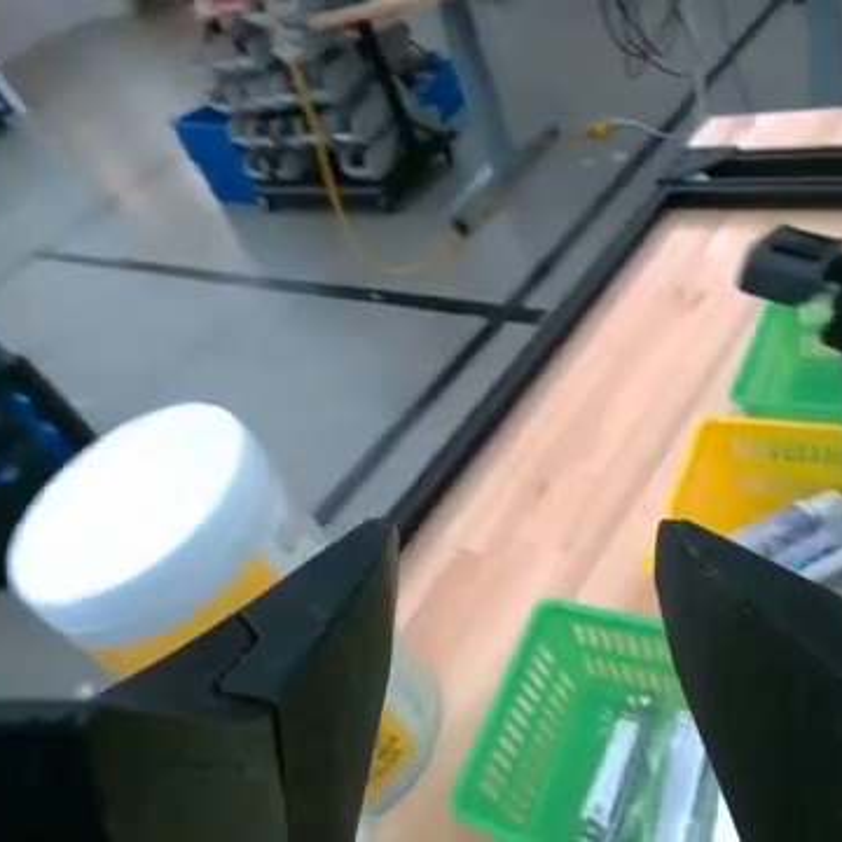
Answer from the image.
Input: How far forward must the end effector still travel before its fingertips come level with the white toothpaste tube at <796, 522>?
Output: About 26.0 cm.
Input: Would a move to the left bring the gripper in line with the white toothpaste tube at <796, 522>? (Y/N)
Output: N.
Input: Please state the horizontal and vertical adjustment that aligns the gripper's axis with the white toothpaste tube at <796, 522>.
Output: Right: 16.4 cm and down: 12.7 cm.
